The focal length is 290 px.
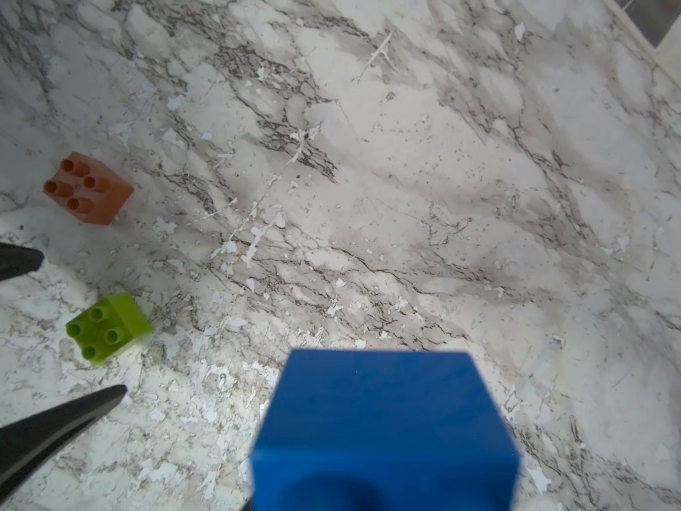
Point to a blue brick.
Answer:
(385, 433)

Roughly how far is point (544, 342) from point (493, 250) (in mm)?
80

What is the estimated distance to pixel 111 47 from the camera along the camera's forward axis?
8.68 inches

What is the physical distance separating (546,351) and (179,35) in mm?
358

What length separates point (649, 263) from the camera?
0.703ft

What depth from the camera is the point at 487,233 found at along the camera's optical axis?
216 mm

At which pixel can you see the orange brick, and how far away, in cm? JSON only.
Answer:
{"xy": [87, 188], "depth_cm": 19.9}

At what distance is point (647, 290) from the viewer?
0.214m

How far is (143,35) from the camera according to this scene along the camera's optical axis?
220 millimetres

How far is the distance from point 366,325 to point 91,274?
0.201 m

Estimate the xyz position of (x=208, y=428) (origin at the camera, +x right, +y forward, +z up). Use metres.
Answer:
(-0.095, 0.219, -0.118)

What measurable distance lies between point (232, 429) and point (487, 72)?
320mm

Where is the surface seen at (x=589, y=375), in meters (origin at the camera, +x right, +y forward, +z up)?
(0.202, 0.215, -0.091)

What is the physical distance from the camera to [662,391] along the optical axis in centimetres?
21.4

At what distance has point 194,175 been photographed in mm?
220

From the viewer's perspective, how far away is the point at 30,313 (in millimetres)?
222
